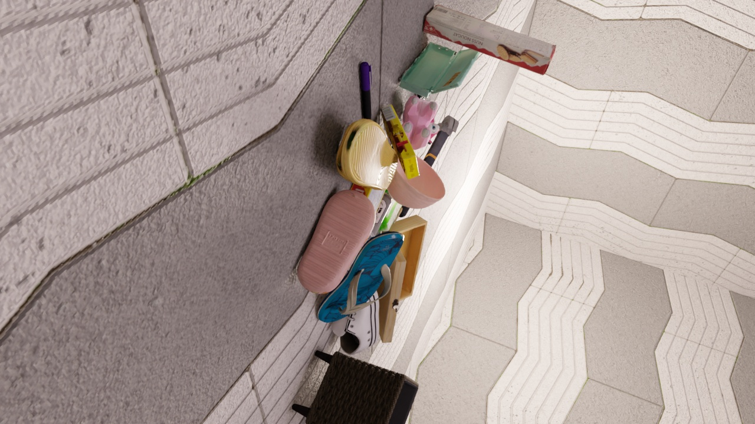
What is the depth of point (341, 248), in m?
0.913
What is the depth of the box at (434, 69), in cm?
114.6
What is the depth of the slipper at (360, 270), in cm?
103.6
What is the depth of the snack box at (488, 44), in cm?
113.9
